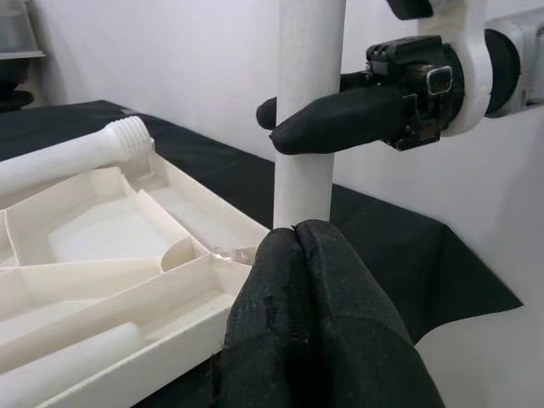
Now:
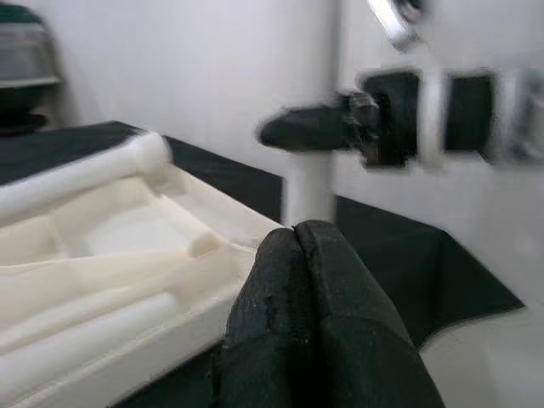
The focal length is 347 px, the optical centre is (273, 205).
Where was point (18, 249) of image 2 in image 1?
out of view
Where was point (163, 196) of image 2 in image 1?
[141, 191]
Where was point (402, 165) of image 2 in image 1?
moved
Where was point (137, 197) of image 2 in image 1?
[113, 191]
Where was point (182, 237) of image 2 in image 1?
[162, 233]
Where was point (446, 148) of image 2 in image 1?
moved
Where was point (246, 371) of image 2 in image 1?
on the gripper
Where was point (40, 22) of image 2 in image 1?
out of view
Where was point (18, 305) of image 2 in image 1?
out of view
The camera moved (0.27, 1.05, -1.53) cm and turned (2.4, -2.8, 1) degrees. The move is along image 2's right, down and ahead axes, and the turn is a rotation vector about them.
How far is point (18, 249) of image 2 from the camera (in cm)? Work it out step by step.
Same point in image 1: out of view, so can't triangulate
Estimated depth ≈ 33.7 cm
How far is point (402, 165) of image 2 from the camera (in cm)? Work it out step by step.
Same point in image 1: it moved, so can't triangulate
Estimated depth ≈ 18.4 cm
